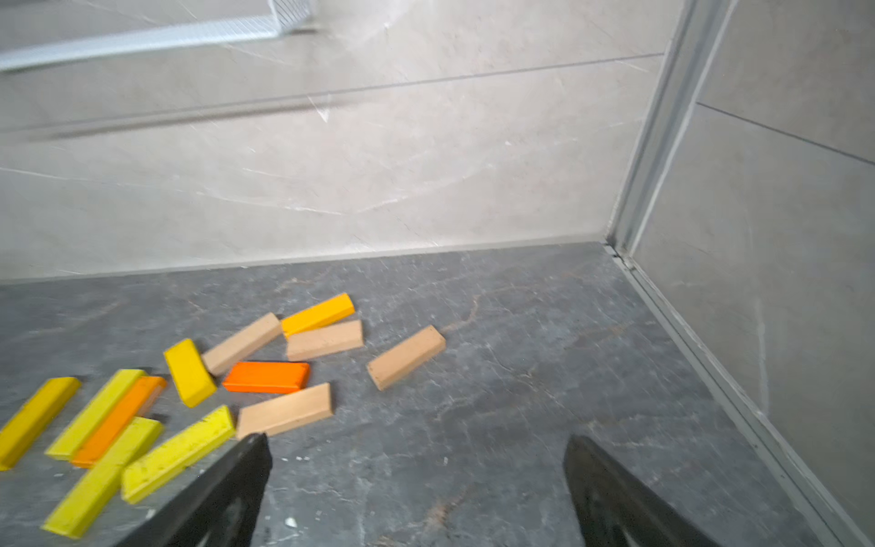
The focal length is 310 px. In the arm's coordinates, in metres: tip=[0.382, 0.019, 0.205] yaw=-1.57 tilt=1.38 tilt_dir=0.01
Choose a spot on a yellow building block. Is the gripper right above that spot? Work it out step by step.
Yellow building block: pixel (71, 519)
Spot straight below the gripper: below the picture
Gap right in the picture ≈ -0.311 m
Gap up in the picture ≈ 0.041 m
Picture right, in the arm's axes = (cos(yaw), sin(yaw)) = (cos(-1.57), sin(-1.57)) = (0.001, -1.000)
Picture up, in the arm's axes = (-sin(yaw), cos(yaw)) = (1.000, 0.001)
Move = gap right * picture right + gap up * picture up = -0.311 * (0.001, -1.000) + 0.041 * (1.000, 0.001) = (0.041, 0.311) m
Target = tip + move = (0.382, 0.019) + (0.041, 0.311) = (0.423, 0.330) m
Length of the move = sqrt(0.041^2 + 0.311^2) = 0.314 m
Lined up (within 0.02 m)? 0.314 >= 0.02, so no
